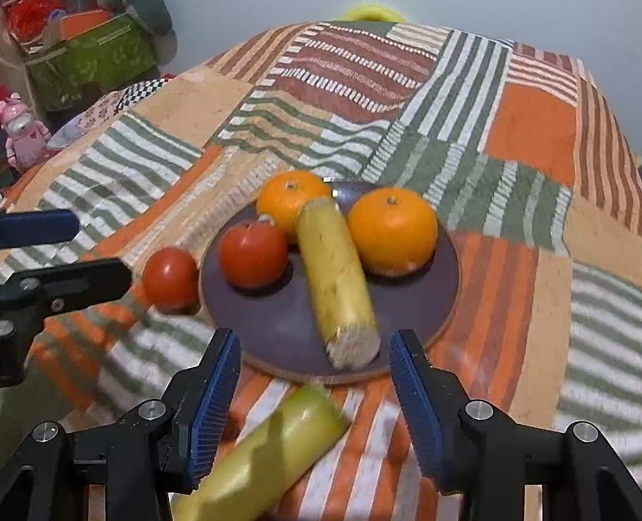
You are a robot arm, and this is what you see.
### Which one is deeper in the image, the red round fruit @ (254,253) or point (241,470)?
Depth comparison of point (241,470) and the red round fruit @ (254,253): the farther is the red round fruit @ (254,253).

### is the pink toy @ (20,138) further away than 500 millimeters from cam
yes

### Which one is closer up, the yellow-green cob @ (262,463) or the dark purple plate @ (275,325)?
Between the dark purple plate @ (275,325) and the yellow-green cob @ (262,463), the nearer to the camera turns out to be the yellow-green cob.

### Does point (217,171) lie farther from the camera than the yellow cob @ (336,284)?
yes

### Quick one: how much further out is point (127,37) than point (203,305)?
Seen from the camera, point (127,37) lies further off than point (203,305) by about 919 millimeters.

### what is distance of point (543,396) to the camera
The camera sees point (543,396) at a depth of 200 millimeters.

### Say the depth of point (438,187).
Point (438,187) appears at a camera distance of 345 millimeters.

